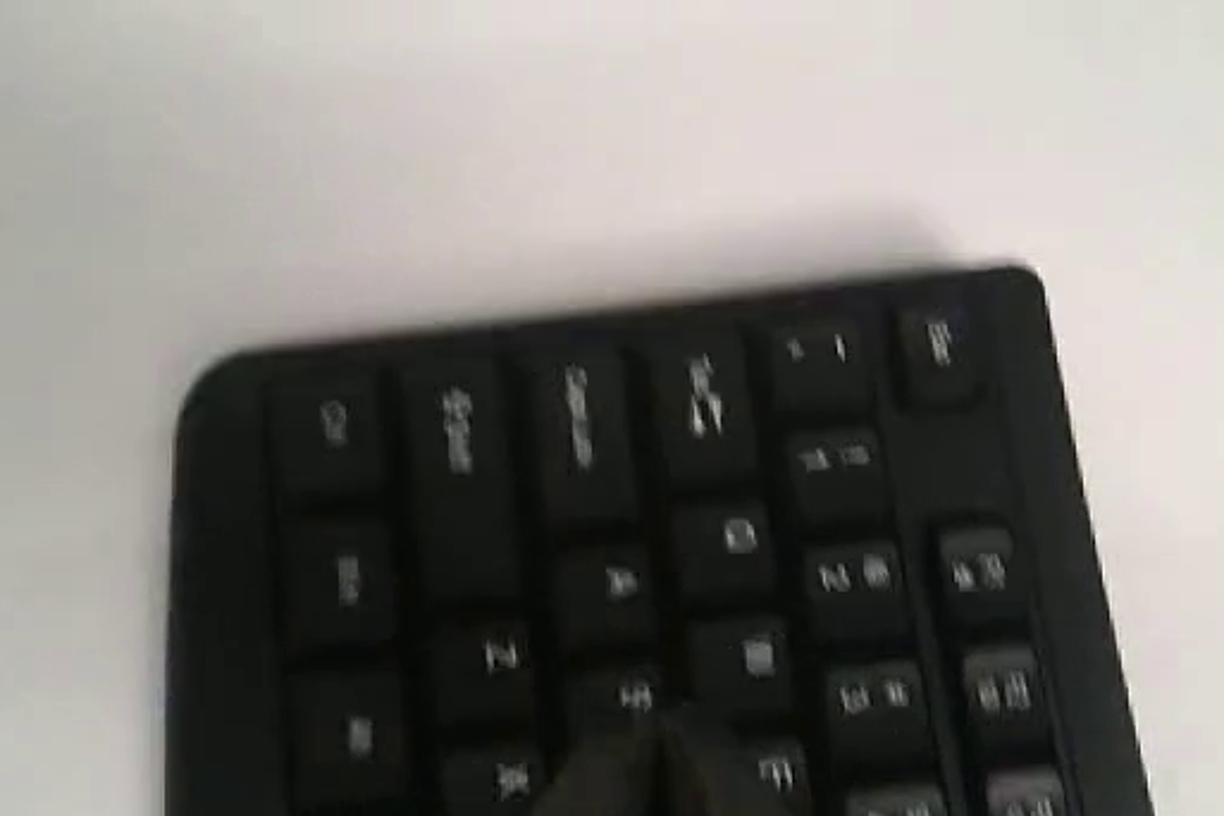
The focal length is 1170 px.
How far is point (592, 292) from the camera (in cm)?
19.9
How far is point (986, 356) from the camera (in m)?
0.185
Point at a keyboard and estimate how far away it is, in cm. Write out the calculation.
Position in the image: (790, 511)
Endpoints: (168, 697), (1124, 697)
Apparent span = 1124 − 168 = 956 px
Real span ≈ 14.2 cm
Distance = focal length × real span ÷ apparent span = 1170 × 14.2 ÷ 956 = 17.4 cm
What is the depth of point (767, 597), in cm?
17.6
